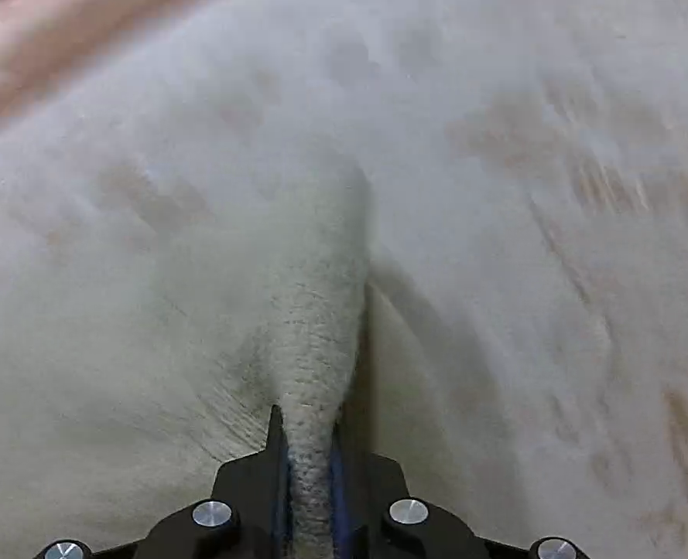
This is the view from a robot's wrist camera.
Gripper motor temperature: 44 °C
Operator: Measure how far the point at pixel (x=299, y=325) and the spot at (x=127, y=57) are from each other. Answer in centimeters. Roughly is fine. Write numbers in words.
Robot: Sixty-eight centimetres.
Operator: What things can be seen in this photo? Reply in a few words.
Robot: Black gripper jaws, pale fabric, scuffed whitish surface
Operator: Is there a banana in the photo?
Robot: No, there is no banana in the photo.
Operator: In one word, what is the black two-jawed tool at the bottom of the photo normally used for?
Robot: Gripping
Operator: Check whether the distance from the camera to the spot at (x=25, y=420) is below 40 centimetres. (Y/N)
Robot: Y.
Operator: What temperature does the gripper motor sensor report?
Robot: The gripper motor sensor reports 44 °C.
